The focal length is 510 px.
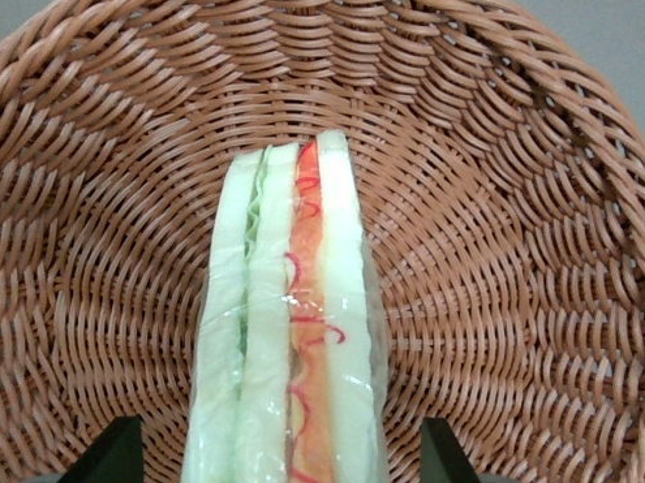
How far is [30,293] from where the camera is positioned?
218 millimetres

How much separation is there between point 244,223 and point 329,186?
0.104 ft

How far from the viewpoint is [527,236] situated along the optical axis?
0.219 m

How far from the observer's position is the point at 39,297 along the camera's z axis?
222 mm

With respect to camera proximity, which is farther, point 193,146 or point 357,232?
point 193,146

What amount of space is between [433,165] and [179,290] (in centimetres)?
12.2

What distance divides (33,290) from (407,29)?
187 millimetres

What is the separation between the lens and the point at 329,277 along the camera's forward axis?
15.1 cm

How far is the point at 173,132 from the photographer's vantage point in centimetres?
21.4

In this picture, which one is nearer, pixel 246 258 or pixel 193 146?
pixel 246 258

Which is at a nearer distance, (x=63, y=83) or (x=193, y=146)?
(x=63, y=83)

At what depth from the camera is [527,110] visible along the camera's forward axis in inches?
7.32

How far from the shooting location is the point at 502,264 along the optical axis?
0.718 ft

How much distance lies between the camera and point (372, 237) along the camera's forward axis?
22.1 cm

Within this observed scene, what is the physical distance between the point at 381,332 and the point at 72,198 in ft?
0.485

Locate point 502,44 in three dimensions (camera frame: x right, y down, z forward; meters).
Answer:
(0.059, -0.065, 0.169)

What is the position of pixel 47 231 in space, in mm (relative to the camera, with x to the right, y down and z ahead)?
(-119, -4, 219)

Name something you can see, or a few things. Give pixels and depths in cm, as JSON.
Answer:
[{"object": "basket", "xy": [528, 208], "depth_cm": 21.1}, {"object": "sandwich", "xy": [287, 365], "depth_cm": 13.4}]
